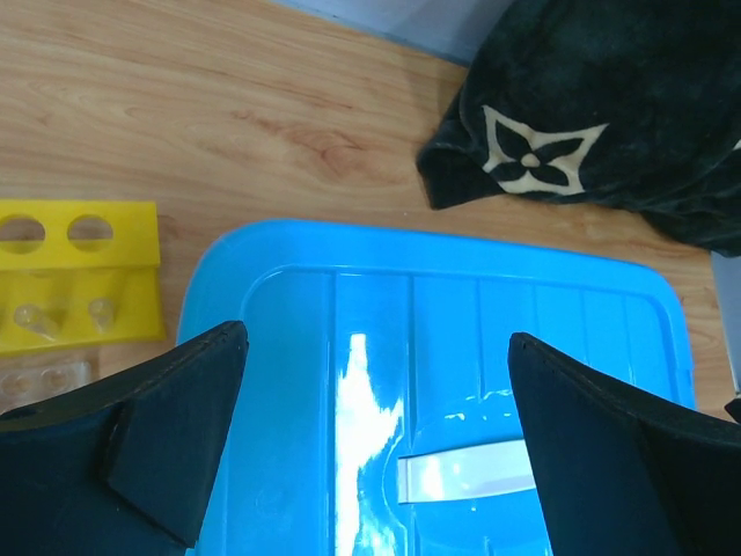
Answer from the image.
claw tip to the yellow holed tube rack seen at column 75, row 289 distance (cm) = 26.2
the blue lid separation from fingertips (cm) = 7.1
